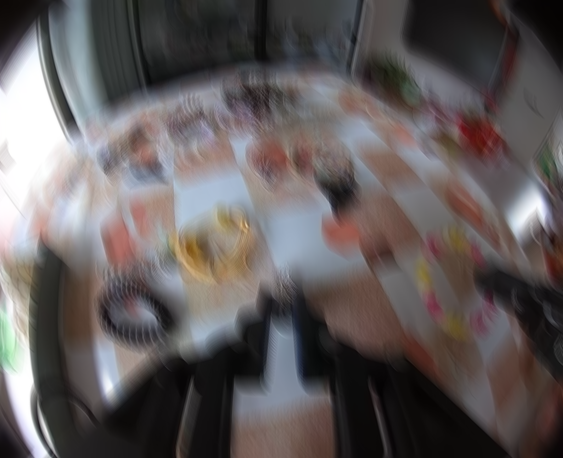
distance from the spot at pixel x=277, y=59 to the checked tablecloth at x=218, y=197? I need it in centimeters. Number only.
86
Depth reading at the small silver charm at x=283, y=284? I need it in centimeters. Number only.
13
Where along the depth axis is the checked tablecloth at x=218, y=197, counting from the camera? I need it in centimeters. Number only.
17
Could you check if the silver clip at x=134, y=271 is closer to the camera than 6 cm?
No
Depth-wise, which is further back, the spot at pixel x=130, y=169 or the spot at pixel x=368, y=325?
spot at pixel x=130, y=169
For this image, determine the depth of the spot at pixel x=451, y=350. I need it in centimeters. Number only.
11
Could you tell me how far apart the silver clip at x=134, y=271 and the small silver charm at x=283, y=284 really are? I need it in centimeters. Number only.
11
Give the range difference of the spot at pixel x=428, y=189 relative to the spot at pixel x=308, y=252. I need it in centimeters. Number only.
4
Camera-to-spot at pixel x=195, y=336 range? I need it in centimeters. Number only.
11
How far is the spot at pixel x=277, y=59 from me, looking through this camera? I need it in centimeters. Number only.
66
